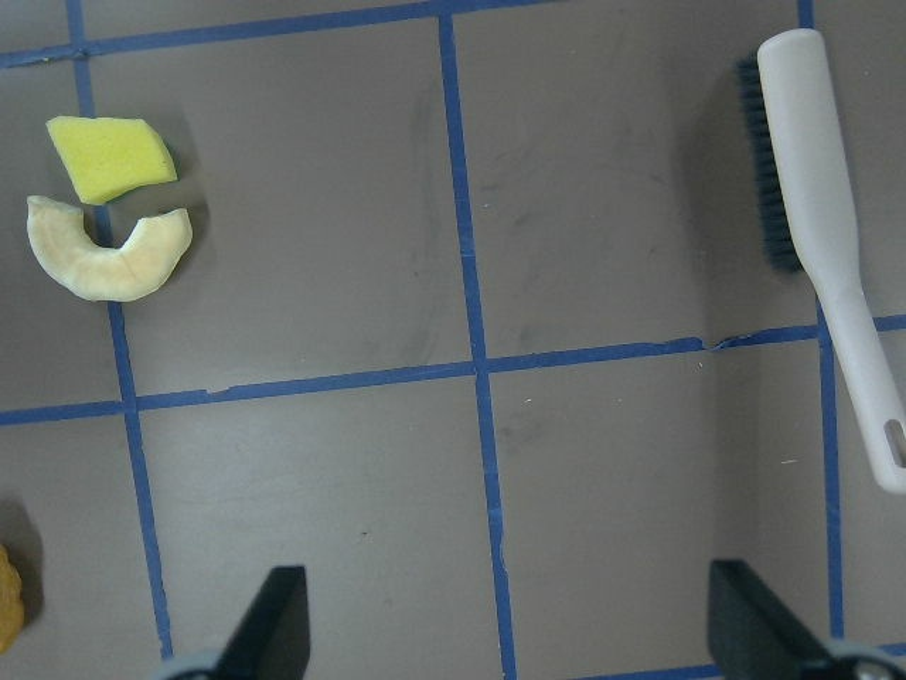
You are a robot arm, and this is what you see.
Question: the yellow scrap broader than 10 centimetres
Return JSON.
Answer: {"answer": false}

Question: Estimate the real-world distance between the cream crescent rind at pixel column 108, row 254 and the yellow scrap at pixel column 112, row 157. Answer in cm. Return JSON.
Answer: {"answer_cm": 6.1}

